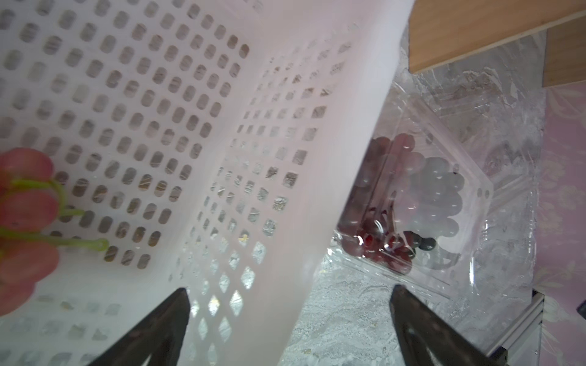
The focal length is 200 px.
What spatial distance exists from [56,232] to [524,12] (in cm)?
34.9

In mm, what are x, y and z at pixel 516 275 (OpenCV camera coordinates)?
(478, 190, 434)

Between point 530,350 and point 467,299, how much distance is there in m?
0.39

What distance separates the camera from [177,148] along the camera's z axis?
14.4 cm

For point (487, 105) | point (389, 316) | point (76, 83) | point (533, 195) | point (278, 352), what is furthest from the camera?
point (533, 195)

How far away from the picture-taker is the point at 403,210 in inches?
6.28

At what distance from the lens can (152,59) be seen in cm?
13.2

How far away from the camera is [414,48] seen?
231 millimetres

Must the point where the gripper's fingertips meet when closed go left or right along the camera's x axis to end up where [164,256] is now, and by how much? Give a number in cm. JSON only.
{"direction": "left", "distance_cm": 9.1}

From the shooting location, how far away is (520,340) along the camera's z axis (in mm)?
474

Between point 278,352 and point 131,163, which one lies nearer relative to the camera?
point 278,352

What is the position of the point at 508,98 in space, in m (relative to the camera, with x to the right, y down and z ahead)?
(0.367, -0.129, 0.346)

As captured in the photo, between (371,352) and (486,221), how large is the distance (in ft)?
0.95

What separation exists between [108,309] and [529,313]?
807mm

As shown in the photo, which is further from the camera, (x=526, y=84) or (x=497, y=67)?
(x=526, y=84)

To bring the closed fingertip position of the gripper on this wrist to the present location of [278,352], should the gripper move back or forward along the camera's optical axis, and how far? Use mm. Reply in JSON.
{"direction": "back", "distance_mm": 21}

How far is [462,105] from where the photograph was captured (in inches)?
11.51

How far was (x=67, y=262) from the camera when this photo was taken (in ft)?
0.41

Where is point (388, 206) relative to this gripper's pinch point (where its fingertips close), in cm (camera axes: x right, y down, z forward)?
(6.9, -3.3, 5.1)

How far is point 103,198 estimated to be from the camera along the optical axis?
5.06 inches

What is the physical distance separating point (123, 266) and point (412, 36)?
1.103 ft

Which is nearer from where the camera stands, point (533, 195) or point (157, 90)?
point (157, 90)

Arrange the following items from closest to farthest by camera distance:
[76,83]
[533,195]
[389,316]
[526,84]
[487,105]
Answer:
[76,83], [389,316], [487,105], [526,84], [533,195]

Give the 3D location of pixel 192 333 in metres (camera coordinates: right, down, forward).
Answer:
(-0.047, 0.069, 0.098)

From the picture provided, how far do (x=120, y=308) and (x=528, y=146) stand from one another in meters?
0.65

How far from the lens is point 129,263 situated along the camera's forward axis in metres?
0.14

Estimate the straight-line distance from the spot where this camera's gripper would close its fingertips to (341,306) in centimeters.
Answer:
17.0
